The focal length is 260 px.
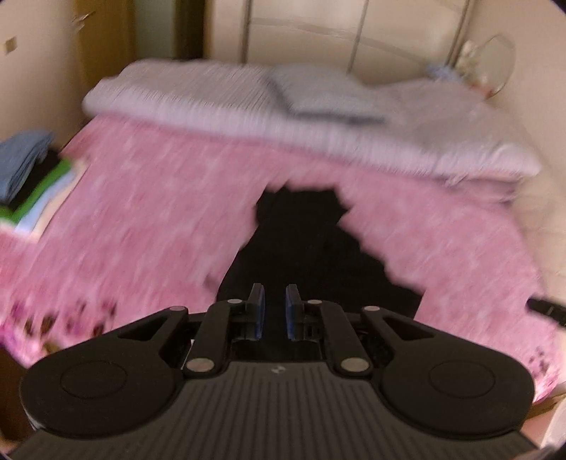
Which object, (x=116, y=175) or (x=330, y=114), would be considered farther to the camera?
(x=330, y=114)

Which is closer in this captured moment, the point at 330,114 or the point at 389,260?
the point at 389,260

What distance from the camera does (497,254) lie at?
0.745m

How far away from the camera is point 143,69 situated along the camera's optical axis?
992 mm

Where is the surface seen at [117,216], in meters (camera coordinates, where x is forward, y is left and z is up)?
(0.636, 0.437, 0.039)

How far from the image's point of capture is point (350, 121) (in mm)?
883

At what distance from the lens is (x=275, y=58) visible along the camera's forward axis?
5.880ft

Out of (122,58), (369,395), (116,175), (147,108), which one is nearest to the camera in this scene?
(369,395)

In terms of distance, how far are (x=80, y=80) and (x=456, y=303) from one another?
2.491 meters

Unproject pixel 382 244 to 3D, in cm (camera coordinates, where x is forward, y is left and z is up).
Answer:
(71.0, -29.6, -3.9)

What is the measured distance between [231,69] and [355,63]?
120.8 centimetres

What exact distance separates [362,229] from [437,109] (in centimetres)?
77.0

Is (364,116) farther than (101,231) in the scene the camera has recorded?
Yes

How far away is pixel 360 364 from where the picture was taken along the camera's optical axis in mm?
61

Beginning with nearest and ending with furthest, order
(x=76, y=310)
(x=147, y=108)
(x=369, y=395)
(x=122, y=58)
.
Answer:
(x=369, y=395)
(x=76, y=310)
(x=147, y=108)
(x=122, y=58)

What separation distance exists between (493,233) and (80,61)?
2.606 meters

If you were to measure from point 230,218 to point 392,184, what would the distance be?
0.574m

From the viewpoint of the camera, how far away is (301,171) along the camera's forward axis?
0.839 meters

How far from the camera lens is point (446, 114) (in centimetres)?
92.2

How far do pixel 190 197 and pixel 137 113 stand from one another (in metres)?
0.473

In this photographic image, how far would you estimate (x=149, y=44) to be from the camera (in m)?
2.357

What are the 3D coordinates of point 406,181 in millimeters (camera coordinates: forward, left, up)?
(901, -482, 184)

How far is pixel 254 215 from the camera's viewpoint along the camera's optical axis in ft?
2.317
